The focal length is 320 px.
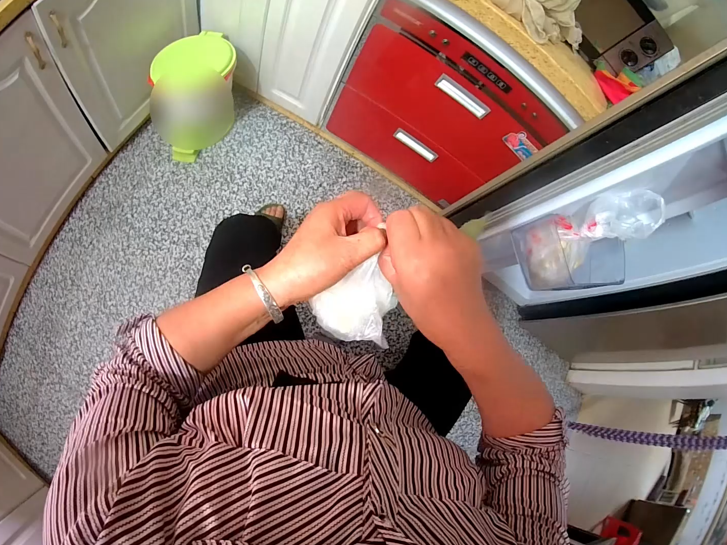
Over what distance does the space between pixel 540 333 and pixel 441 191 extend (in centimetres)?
81.5

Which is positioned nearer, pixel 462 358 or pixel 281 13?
pixel 462 358

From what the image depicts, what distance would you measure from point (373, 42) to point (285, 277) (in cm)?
140.6

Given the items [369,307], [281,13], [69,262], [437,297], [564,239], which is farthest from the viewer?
[69,262]

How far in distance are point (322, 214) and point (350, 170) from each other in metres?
0.877

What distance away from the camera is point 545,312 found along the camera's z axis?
1.230 meters

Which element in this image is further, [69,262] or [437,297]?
[69,262]

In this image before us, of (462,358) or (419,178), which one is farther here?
(419,178)

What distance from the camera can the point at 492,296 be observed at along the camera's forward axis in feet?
3.944

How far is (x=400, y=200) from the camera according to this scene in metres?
1.134

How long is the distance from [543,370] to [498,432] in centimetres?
124.1

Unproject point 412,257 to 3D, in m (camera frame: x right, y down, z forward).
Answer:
(0.040, -0.012, 0.252)

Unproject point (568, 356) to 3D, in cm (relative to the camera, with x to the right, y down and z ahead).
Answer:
(105.7, 43.3, 132.4)

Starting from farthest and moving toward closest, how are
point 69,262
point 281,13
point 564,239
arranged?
1. point 69,262
2. point 281,13
3. point 564,239

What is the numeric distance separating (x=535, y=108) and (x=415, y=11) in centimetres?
35.3

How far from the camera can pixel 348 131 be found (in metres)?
0.991

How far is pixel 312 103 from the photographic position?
91.4cm

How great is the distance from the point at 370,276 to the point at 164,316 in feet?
0.693

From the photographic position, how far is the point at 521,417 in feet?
0.893

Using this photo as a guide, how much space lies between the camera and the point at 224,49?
0.668 meters

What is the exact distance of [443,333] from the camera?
0.878ft

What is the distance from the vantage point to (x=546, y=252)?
429 millimetres

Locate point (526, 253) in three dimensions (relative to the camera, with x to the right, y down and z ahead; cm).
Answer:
(26.8, -2.9, 46.8)
